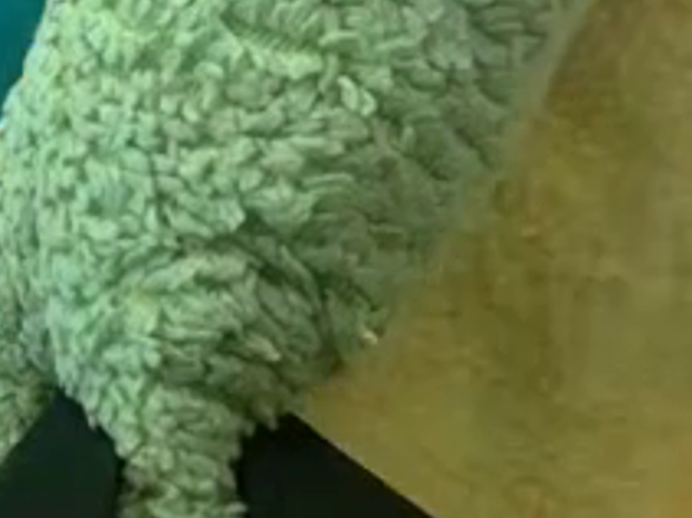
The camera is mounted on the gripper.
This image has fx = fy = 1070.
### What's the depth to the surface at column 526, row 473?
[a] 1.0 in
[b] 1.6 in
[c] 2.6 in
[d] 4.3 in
[d] 4.3 in

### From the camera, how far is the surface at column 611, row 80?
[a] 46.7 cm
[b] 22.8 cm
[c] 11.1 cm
[c] 11.1 cm

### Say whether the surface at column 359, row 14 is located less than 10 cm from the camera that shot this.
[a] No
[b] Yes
[b] Yes

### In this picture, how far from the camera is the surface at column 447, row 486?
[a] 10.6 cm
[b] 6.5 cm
[a] 10.6 cm

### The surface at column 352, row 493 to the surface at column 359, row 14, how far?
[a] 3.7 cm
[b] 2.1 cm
[a] 3.7 cm

